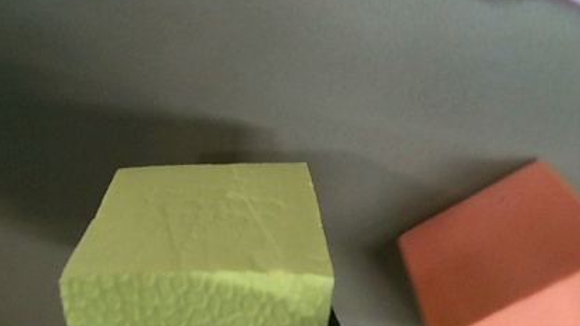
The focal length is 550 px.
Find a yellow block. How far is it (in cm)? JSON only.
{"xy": [195, 284], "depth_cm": 11.1}
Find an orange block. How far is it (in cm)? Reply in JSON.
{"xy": [521, 278], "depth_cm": 16.6}
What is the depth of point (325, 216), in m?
0.218
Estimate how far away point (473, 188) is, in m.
0.210
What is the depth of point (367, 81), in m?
0.199
